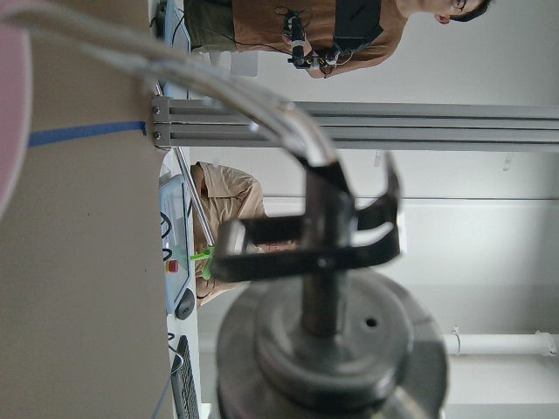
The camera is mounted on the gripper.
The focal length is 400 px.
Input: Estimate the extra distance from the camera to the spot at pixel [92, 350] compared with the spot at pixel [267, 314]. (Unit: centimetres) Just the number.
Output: 19.9
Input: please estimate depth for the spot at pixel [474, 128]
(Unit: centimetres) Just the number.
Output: 52.6
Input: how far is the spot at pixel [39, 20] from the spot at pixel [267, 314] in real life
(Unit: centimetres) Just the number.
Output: 25.6
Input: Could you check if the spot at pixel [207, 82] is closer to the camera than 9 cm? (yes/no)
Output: No.
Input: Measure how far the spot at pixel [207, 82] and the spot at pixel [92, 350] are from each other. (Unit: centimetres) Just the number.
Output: 29.4
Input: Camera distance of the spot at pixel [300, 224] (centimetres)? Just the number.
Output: 18.8
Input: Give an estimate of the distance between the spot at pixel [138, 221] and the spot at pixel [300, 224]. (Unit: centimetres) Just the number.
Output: 36.3
